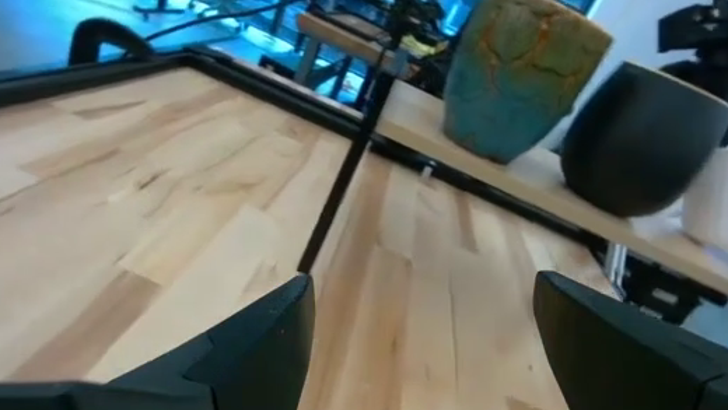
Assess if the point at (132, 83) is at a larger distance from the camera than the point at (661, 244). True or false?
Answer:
true
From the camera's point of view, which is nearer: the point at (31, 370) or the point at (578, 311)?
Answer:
the point at (578, 311)
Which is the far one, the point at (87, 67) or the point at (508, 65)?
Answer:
the point at (87, 67)
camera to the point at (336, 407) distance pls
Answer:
approx. 28 cm
